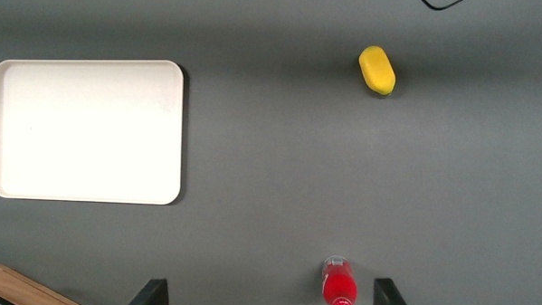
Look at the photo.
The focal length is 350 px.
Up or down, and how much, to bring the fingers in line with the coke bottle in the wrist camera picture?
16.8 centimeters down
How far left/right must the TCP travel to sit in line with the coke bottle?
8.0 centimeters right
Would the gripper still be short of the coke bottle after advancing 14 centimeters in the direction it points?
yes
